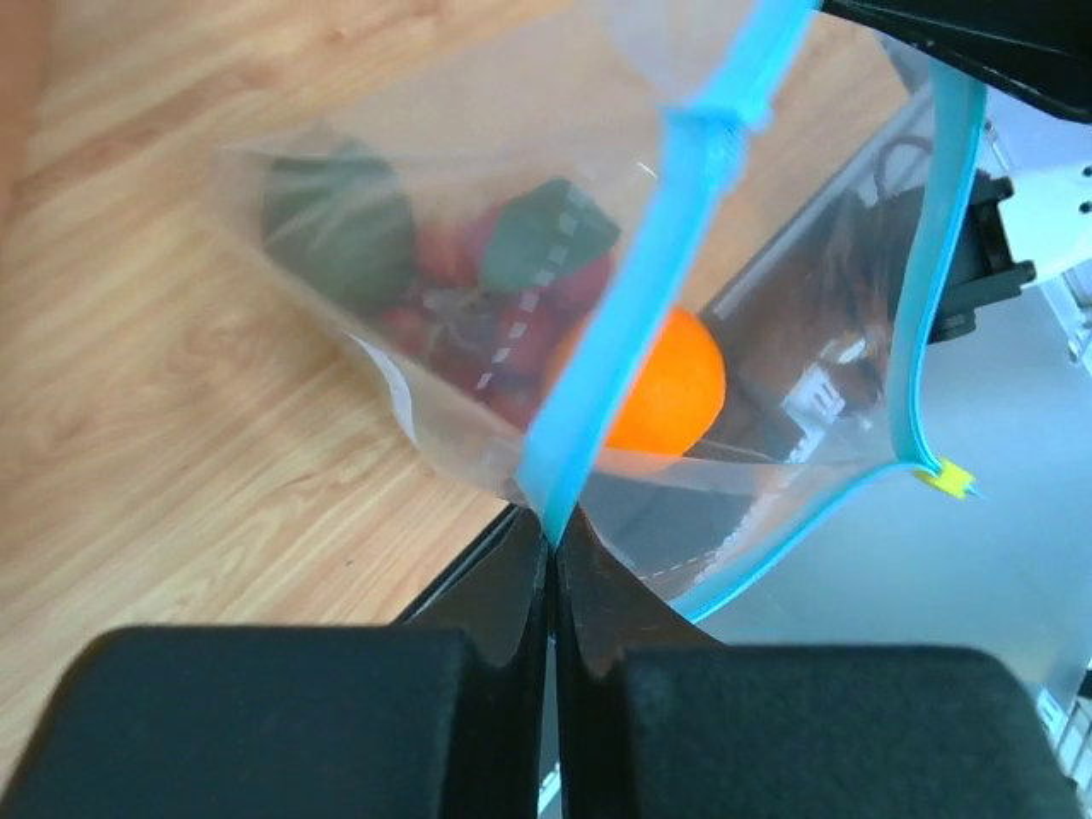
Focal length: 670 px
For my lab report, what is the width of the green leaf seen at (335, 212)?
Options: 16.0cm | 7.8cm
7.8cm
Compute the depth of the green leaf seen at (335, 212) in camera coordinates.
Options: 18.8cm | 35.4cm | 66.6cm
35.4cm
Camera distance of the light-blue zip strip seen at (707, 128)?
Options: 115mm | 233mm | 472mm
115mm
